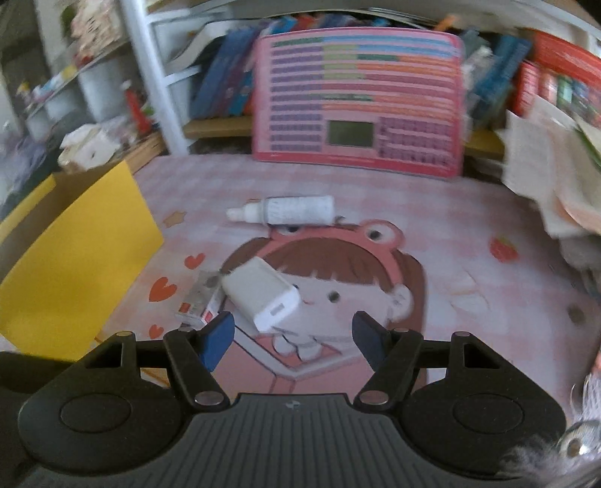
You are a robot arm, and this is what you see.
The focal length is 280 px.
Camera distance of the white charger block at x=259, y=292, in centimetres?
21.9cm.
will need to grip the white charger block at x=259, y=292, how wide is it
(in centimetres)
Something like 5.9cm.
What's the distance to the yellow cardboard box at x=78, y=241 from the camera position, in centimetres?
I'd say 21.0cm.
